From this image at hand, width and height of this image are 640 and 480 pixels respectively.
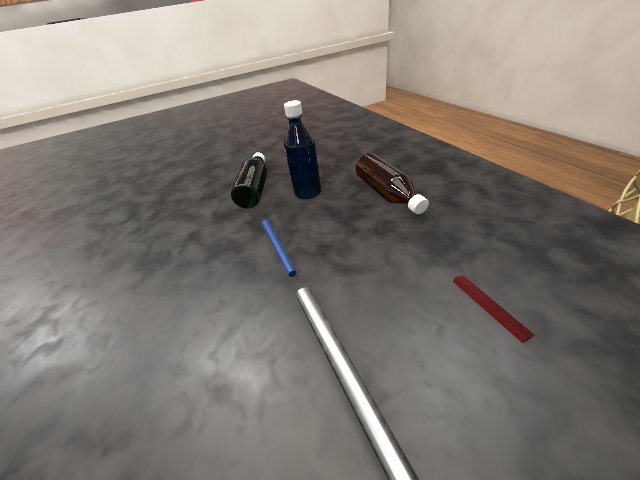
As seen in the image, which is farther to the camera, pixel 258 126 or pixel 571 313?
pixel 258 126

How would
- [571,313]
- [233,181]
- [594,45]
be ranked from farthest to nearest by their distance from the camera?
[594,45], [233,181], [571,313]

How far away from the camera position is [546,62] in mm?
2527

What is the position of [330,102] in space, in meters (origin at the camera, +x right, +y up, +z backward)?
(0.036, 0.467, -0.920)

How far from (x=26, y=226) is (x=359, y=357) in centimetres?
71.4

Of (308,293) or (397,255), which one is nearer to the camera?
(308,293)

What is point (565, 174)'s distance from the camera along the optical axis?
2155mm

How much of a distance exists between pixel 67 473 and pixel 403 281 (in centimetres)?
37.1

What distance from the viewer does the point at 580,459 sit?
201mm

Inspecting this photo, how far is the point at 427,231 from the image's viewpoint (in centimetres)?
40.0

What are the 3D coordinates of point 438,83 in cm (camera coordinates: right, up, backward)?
(161.0, 212.7, -368.0)

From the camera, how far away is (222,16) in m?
1.786

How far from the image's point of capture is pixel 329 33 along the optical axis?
210.9cm

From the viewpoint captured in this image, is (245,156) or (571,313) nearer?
(571,313)

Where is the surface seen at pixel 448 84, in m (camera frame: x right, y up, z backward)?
(1.683, 2.037, -3.547)

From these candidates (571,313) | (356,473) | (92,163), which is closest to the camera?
(356,473)

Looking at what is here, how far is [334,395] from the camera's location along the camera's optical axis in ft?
0.830

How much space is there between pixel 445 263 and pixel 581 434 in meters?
0.190

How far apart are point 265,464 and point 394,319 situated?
0.586 ft

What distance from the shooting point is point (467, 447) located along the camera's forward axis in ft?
0.702

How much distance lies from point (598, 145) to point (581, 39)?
0.896m

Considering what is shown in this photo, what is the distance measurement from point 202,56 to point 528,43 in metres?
2.969

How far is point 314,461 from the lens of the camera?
219mm
